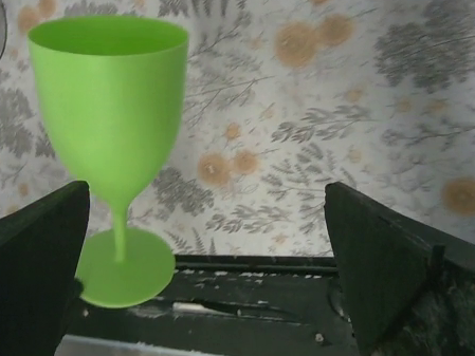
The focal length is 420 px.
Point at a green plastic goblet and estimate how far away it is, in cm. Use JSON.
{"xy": [109, 71], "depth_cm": 18.8}
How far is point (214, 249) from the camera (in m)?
0.52
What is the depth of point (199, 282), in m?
0.54
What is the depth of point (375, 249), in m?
0.10
